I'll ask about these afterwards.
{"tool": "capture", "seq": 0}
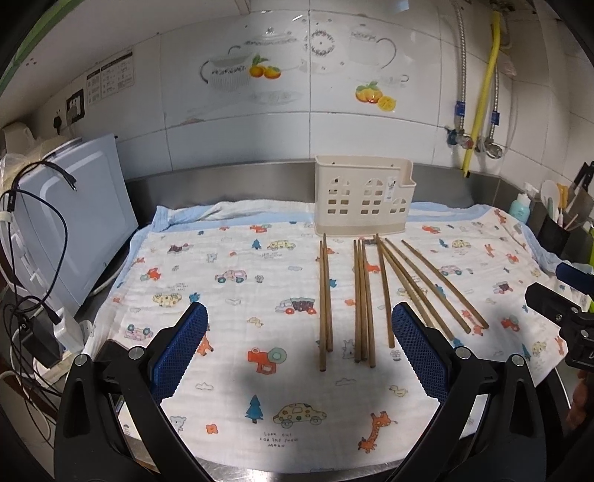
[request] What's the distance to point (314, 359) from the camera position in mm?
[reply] 232 millimetres
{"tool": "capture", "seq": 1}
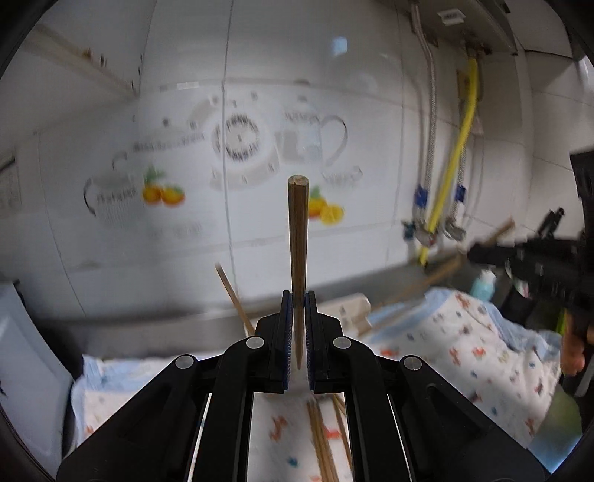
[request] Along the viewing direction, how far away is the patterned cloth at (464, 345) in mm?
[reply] 382 millimetres
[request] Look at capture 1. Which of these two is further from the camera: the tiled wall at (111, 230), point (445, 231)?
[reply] point (445, 231)
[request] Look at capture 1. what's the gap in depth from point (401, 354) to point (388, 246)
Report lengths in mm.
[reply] 84 millimetres
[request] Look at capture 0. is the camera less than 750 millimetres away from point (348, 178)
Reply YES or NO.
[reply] YES
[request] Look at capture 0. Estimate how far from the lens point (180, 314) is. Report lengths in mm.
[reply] 276 millimetres
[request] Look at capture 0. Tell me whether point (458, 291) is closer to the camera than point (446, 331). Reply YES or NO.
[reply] NO
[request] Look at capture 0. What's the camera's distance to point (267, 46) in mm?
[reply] 341 millimetres
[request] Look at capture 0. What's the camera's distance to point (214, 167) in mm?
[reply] 462 millimetres
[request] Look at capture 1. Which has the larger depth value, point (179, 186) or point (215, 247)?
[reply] point (215, 247)
